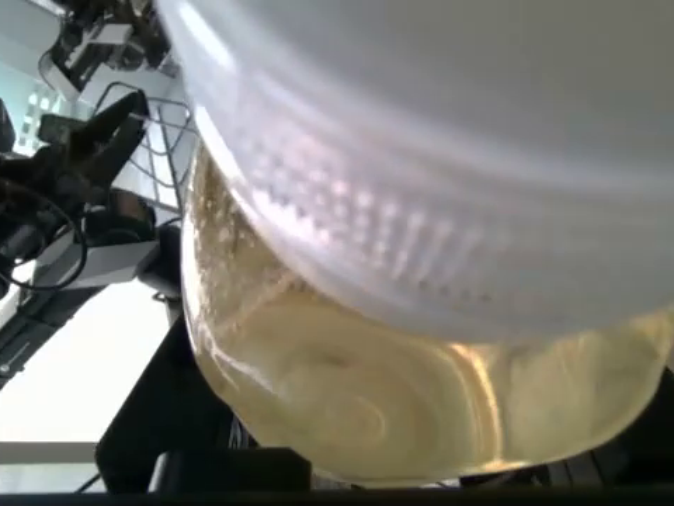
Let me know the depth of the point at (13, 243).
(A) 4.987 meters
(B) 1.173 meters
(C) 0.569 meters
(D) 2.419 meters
C
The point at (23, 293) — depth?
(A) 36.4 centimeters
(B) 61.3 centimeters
B
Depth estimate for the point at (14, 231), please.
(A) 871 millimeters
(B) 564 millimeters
B
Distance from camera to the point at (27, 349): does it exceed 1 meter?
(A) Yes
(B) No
B
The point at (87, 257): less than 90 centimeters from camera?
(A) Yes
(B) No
A
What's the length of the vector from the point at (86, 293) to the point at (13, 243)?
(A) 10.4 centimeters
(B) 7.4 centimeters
A
